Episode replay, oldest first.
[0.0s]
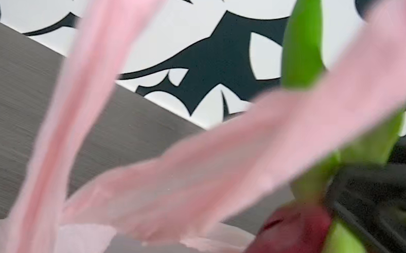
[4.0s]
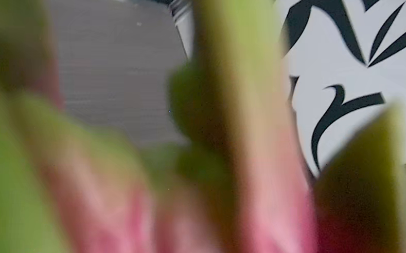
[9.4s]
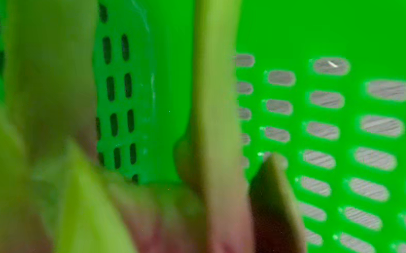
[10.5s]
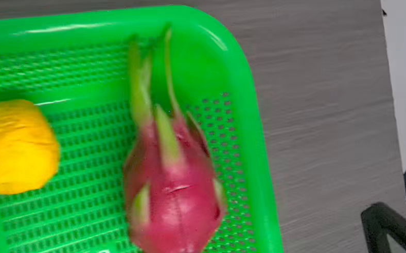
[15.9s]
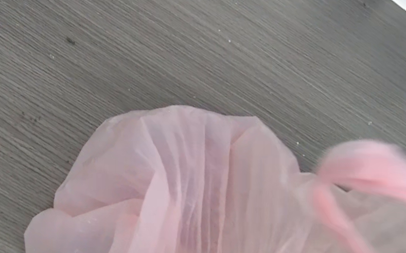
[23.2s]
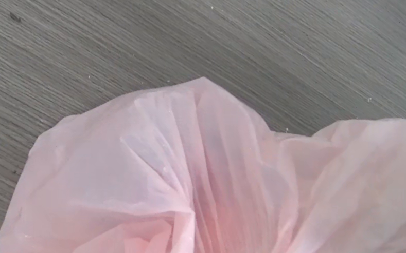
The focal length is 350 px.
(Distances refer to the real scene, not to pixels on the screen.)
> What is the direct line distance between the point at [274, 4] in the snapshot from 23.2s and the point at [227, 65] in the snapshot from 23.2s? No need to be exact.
9 centimetres
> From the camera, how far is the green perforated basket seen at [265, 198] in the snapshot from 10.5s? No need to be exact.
31 centimetres
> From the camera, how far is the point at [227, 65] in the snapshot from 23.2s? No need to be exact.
32 centimetres
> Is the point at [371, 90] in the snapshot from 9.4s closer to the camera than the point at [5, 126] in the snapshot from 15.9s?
Yes
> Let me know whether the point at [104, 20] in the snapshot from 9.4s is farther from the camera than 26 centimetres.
No
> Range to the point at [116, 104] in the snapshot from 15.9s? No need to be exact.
30 centimetres
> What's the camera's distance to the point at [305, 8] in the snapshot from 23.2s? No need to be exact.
39 centimetres
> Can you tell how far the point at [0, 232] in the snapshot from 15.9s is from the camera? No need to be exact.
21 centimetres
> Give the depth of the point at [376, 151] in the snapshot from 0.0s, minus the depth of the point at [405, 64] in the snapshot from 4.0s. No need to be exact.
-55 centimetres
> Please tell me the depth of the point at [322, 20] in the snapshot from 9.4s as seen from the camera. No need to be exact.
9 centimetres
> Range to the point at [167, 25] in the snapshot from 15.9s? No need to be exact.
36 centimetres
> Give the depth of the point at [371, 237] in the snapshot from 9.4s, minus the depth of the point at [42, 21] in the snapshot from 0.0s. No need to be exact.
-47 centimetres
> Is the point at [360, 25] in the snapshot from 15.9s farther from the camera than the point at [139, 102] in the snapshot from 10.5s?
Yes
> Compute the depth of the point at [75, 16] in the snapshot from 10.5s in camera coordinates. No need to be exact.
23 centimetres
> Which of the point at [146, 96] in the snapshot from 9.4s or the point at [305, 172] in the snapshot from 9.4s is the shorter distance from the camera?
The point at [305, 172] in the snapshot from 9.4s
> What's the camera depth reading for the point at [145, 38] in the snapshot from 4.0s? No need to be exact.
72 centimetres
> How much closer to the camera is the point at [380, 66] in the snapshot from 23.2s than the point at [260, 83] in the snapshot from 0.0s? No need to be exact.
25 centimetres
